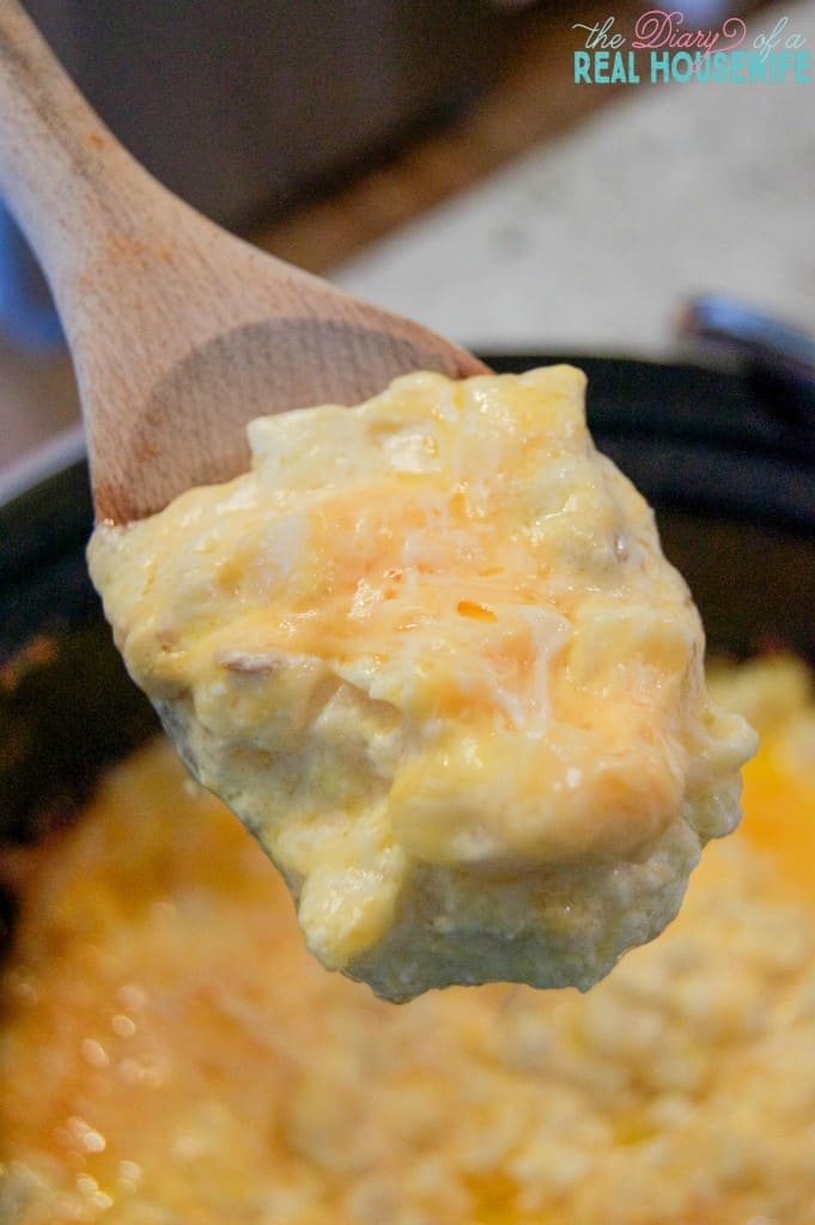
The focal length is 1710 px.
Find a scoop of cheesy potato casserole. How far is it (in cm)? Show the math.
Location: (438, 680)
Opposite edges: (251, 425), (649, 934)
Apparent size = sqrt((649 - 251)^2 + (934 - 425)^2) = 646 px
True size ≈ 7.5 cm
Depth = focal length * true size / apparent size = 1710 * 7.5 / 646 = 19.9 cm
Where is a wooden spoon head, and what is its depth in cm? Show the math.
Location: (241, 394)
Opposite edges: (93, 474), (417, 327)
Apparent size = sqrt((417 - 93)^2 + (474 - 327)^2) = 356 px
True size ≈ 4.8 cm
Depth = focal length * true size / apparent size = 1710 * 4.8 / 356 = 23.1 cm
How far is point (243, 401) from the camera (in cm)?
23.1
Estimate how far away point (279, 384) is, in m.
0.23
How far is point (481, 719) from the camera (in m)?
0.19
